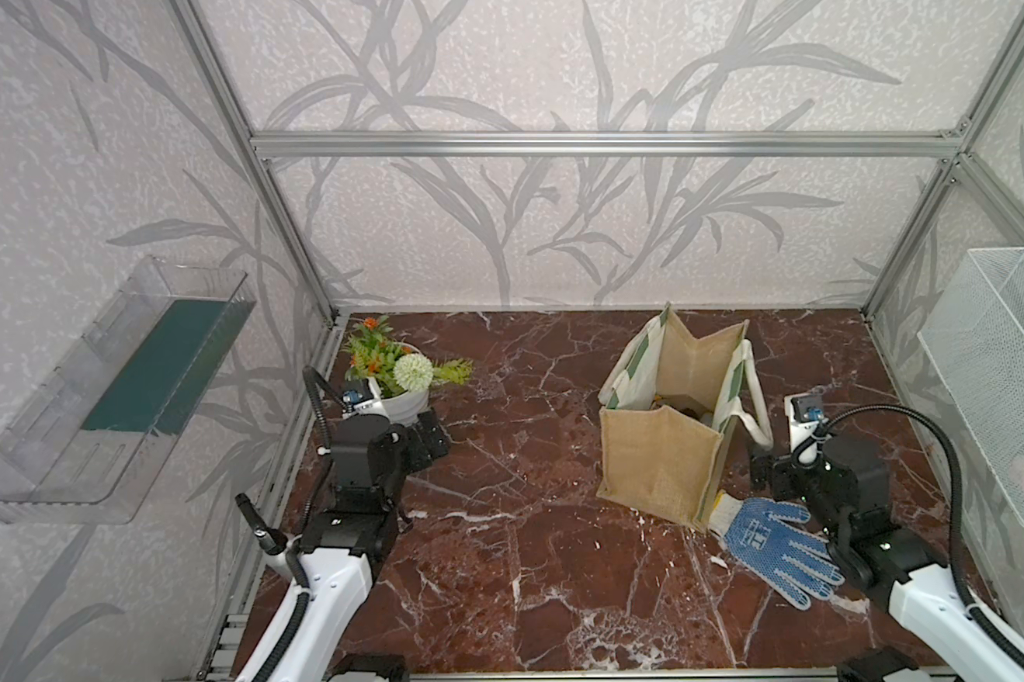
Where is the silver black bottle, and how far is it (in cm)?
(262, 531), 74.5 cm
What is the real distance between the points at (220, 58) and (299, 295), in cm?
45.4
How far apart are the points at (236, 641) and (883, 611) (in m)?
0.851
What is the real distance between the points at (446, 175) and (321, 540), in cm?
68.7
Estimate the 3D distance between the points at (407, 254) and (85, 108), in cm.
55.4
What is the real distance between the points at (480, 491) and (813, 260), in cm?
81.8
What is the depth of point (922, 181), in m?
1.040
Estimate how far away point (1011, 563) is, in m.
0.887
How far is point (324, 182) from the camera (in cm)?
103.7
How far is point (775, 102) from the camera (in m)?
0.933
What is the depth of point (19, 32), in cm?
58.7
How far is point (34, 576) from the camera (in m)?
0.608
